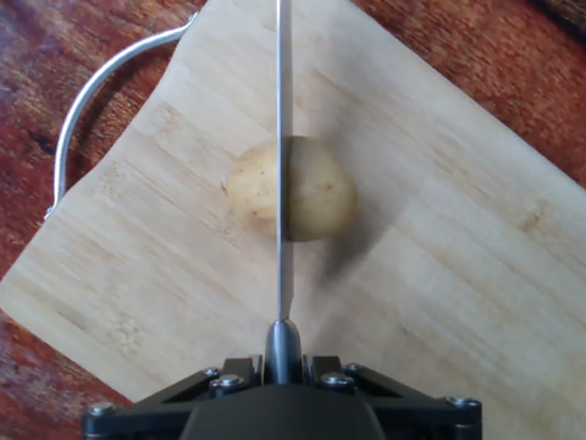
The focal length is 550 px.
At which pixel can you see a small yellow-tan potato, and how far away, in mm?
[296,188], 209 mm

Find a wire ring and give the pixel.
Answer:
[90, 88]

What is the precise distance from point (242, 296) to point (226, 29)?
0.451ft

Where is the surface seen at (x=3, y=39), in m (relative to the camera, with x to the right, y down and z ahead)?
(-0.152, -0.094, 0.290)

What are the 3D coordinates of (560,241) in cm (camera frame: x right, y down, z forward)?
(14.5, 1.2, 30.0)

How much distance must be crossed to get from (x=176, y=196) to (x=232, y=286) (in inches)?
2.19

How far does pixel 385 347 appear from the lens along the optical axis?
300 millimetres

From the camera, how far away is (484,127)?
0.960 feet

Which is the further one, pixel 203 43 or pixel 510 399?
pixel 510 399

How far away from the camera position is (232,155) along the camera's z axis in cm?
28.5

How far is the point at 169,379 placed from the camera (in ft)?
0.965

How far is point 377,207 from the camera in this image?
0.959 ft

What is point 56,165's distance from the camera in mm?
288

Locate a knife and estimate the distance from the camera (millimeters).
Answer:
(281, 147), 199 millimeters

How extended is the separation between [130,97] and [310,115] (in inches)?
3.86

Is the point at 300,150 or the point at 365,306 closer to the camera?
the point at 300,150

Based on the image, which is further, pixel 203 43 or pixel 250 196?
pixel 203 43

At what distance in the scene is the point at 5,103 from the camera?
292 millimetres

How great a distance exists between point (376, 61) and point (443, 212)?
8.7 centimetres

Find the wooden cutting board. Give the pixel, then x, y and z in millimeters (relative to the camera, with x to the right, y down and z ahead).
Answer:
[485,306], at (104, 47, 300)

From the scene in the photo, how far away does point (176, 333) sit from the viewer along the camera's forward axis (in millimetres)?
292
